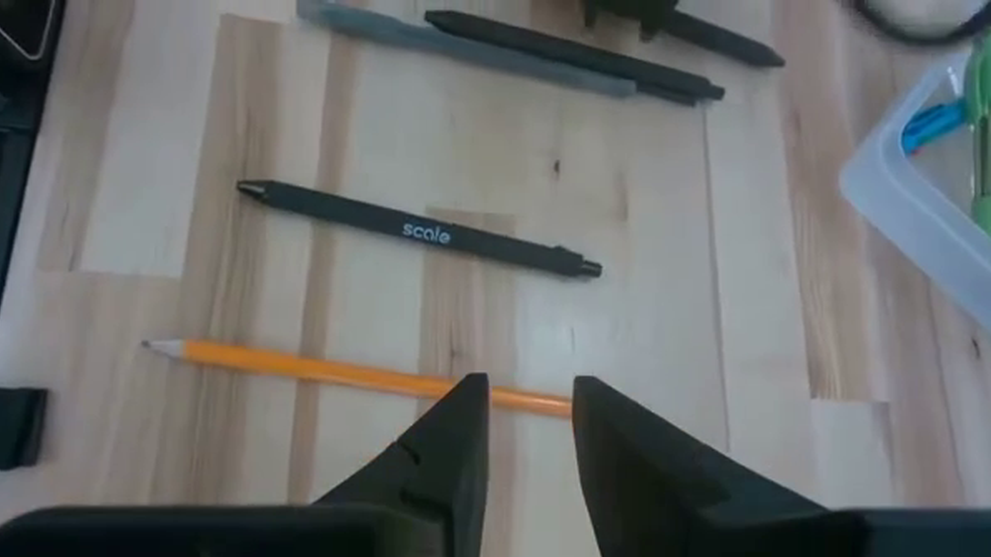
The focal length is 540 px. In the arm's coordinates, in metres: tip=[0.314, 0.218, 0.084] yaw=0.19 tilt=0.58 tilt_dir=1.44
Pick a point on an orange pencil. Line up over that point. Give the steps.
Orange pencil: at (330, 369)
Going straight down, the gripper lands at: (454, 400)
Error right in the picture ≈ -0.047 m
Error up in the picture ≈ 0.010 m
Picture right, in the arm's axes = (cos(yaw), sin(yaw)) = (cos(0.19), sin(0.19)) = (0.982, 0.189)
Picture up, in the arm's axes = (-sin(yaw), cos(yaw)) = (-0.189, 0.982)
Move = error right × picture right + error up × picture up = -0.047 × (0.982, 0.189) + 0.010 × (-0.189, 0.982) = (-0.048, 0.001) m
Goal = tip + move = (0.314, 0.218) + (-0.048, 0.001) = (0.266, 0.219) m
Length of the move = √((-0.048)² + 0.001²) = 0.048 m
Lined up already (within 0.02 m)? 0.048 ≥ 0.02, so no
